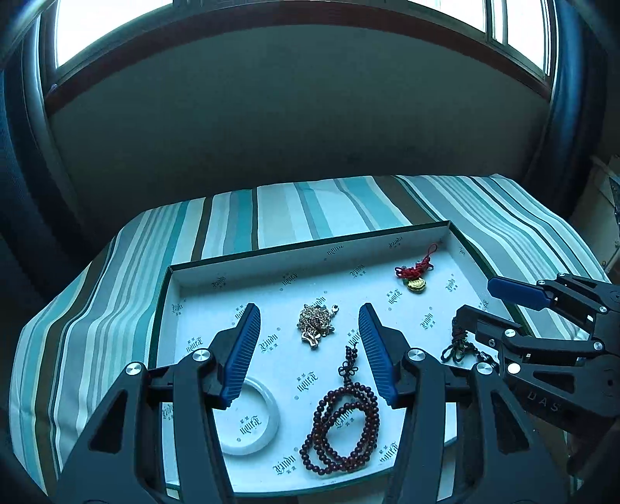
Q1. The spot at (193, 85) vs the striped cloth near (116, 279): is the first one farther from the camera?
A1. yes

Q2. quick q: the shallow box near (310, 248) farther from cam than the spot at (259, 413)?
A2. yes

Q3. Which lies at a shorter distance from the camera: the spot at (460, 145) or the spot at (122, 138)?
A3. the spot at (122, 138)

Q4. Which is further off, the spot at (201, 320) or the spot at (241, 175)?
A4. the spot at (241, 175)

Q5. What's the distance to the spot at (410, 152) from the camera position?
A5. 0.668 metres

